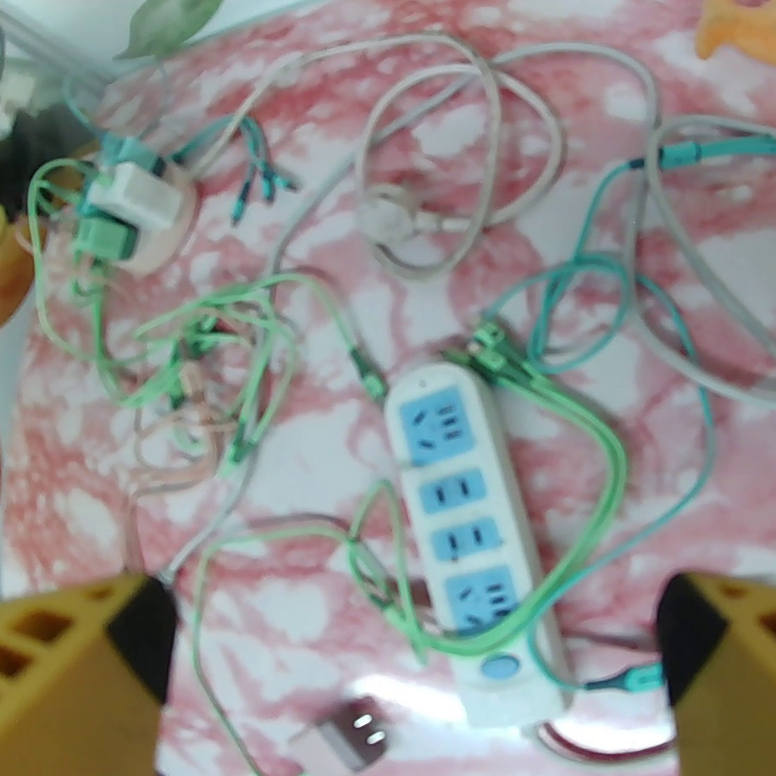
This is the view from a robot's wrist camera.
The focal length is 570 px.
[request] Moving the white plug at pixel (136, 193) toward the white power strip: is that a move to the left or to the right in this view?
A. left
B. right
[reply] B
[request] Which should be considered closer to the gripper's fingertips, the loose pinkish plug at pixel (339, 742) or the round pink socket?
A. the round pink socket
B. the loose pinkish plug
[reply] B
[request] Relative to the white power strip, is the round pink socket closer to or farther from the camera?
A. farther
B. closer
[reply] A
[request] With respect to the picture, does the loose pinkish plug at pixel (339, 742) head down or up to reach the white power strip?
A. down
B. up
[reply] B
